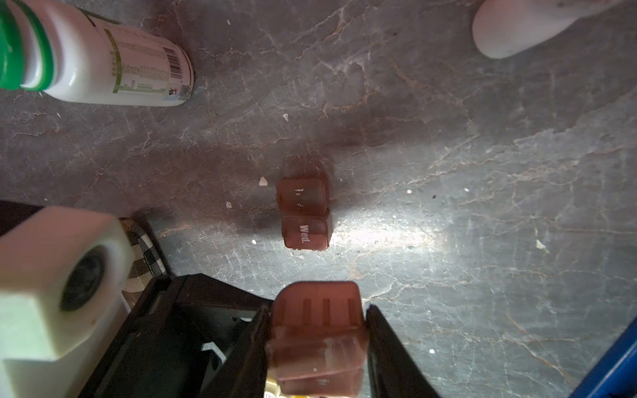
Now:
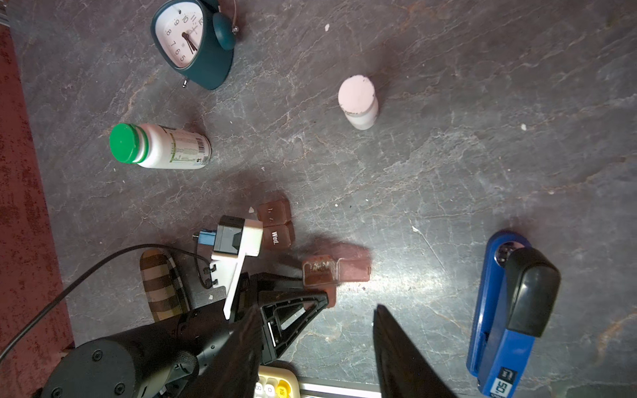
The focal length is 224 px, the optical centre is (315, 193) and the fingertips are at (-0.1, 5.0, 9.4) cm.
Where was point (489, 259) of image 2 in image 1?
out of view
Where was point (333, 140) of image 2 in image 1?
[426, 74]
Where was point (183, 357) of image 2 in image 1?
out of view
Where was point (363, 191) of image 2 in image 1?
[463, 175]
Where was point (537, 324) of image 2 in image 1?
out of view
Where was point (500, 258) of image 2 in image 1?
out of view
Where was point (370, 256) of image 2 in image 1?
[450, 272]
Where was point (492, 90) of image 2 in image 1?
out of view
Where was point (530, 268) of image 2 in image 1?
out of view
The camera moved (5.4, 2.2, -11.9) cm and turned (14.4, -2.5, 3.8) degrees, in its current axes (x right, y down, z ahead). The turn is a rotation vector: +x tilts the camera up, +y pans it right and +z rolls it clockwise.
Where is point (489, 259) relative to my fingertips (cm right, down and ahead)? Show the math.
Same point in image 1: out of view, so can't triangulate
Estimated depth ≈ 23.2 cm
Right of the camera ≈ 18.1 cm
Down from the camera ≈ 6.5 cm
Offset = (right, down, depth) - fingertips = (18.1, 6.5, 23.2) - (-0.1, 5.0, 9.4) = (18.2, 1.5, 13.8) cm
Between the fingers? no
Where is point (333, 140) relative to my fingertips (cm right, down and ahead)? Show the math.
Same point in image 1: (426, 74)
Lens distortion: small
With the camera's turn undone = (426, 74) rotated by (-14.4, 2.5, -3.8) degrees = (421, 131)
Parallax in x = 421 - 333 = 88 px
Pixels from centre = 421 - 315 = 106 px
Depth = (focal length × move right - pixels from centre × move ahead) / parallax = (224 × 5.4 - 106 × (-11.9)) / 88 = (1209.6 - (-1261.4)) / 88 = 2471 / 88 = 28.1 cm
Right of the camera ≈ 2.3 cm
Down from the camera ≈ -6.3 cm
Offset = (right, down, depth) - fingertips = (2.3, -6.3, 28.1) - (-0.1, 5.0, 9.4) = (2.4, -11.3, 18.7) cm
Between the fingers? no
